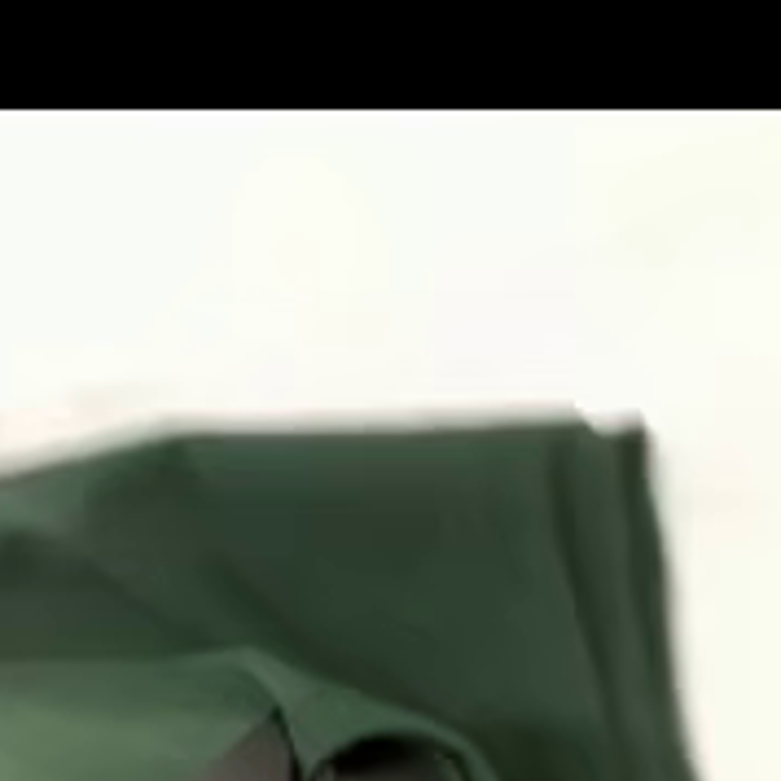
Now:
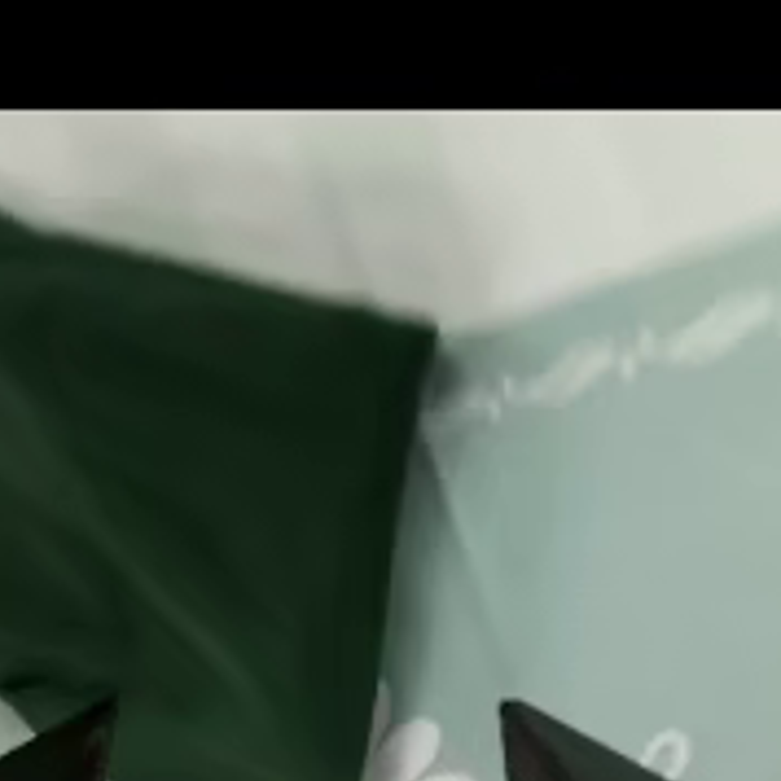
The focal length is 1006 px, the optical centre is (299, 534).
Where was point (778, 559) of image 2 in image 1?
out of view
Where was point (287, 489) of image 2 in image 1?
out of view
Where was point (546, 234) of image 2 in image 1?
out of view
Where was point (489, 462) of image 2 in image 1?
out of view
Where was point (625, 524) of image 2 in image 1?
out of view
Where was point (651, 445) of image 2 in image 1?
out of view
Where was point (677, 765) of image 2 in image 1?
out of view
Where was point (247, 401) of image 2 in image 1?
out of view
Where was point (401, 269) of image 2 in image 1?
out of view
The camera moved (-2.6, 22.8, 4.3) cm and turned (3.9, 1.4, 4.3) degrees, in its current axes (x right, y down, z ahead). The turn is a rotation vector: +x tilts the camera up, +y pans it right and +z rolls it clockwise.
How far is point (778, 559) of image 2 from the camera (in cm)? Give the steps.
Match in image 1: out of view, so can't triangulate
Depth ≈ 21.6 cm
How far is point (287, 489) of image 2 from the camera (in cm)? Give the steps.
Match in image 1: out of view, so can't triangulate
Depth ≈ 28.8 cm
